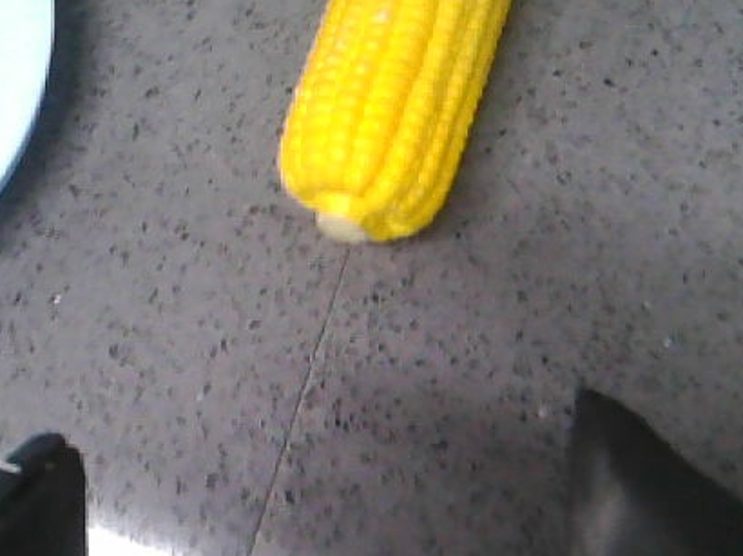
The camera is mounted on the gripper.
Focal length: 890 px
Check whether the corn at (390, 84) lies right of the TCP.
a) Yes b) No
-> a
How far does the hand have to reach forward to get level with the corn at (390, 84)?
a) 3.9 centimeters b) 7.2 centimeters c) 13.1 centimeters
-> c
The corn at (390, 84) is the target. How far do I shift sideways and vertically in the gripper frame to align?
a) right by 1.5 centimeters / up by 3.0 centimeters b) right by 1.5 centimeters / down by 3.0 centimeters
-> a
